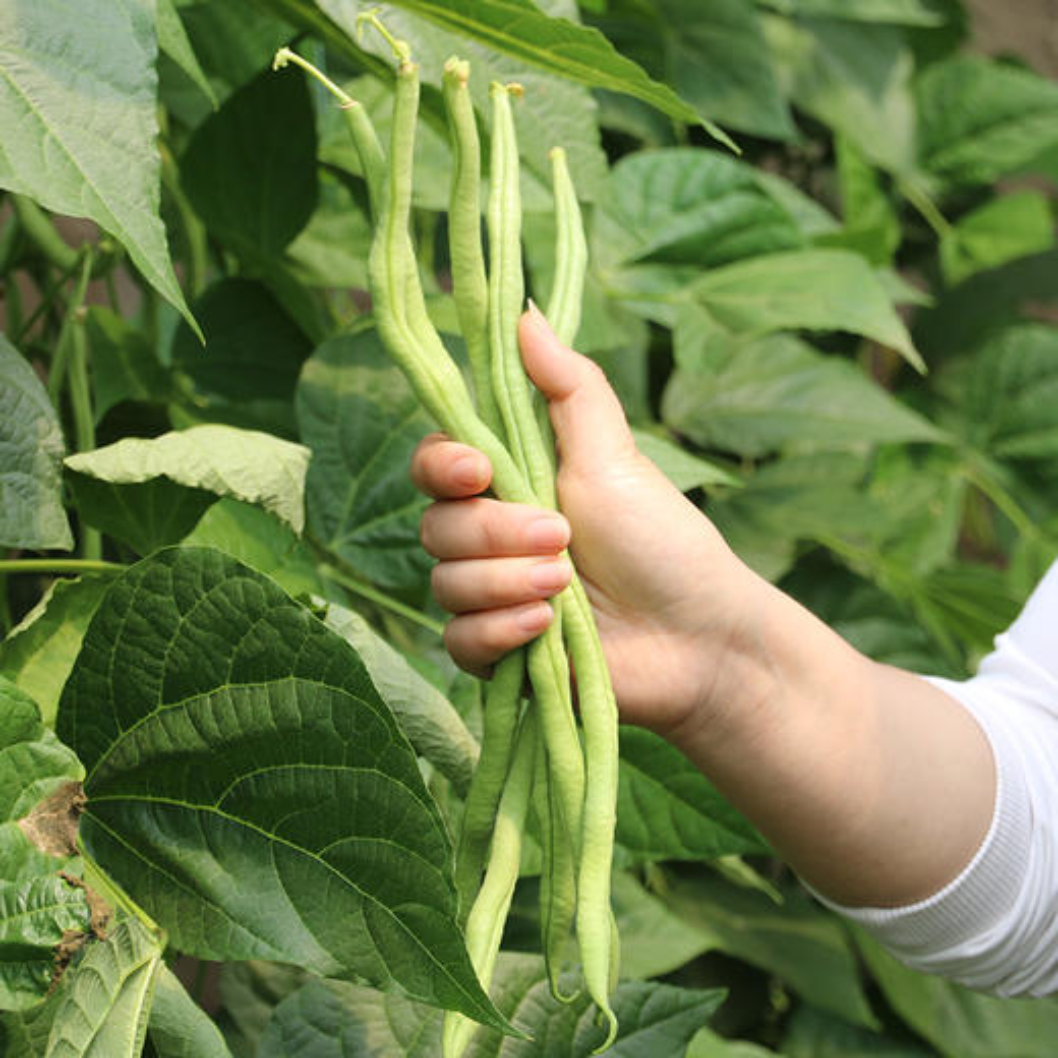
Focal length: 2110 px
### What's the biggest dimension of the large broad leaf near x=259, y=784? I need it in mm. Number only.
144

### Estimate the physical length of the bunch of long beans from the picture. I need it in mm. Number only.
271

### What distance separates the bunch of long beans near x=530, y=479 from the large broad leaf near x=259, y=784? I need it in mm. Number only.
114

